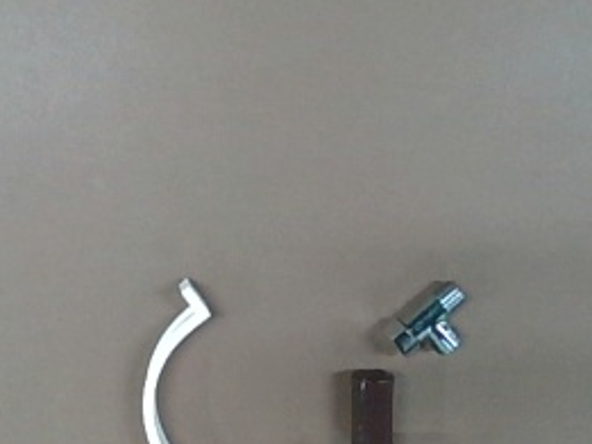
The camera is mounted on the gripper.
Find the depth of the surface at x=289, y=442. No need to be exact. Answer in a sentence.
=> The camera's distance to the surface at x=289, y=442 comes out to 0.63 m.
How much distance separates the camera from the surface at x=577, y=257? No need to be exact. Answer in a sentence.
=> In this image, the depth of the surface at x=577, y=257 is roughly 0.64 m.
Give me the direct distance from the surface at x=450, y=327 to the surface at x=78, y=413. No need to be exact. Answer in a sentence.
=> The vector from the surface at x=450, y=327 to the surface at x=78, y=413 has a length of 0.27 m.
